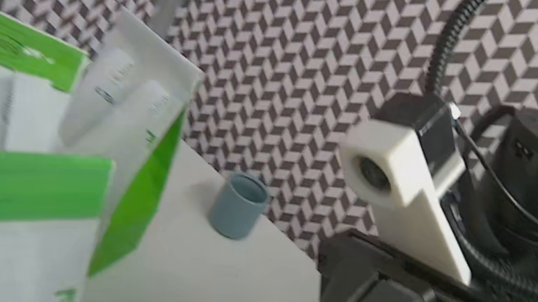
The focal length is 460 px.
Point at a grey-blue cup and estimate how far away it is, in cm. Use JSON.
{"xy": [237, 209], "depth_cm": 68.3}
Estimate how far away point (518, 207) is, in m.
0.246
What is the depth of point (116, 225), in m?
0.520
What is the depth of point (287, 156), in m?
0.852
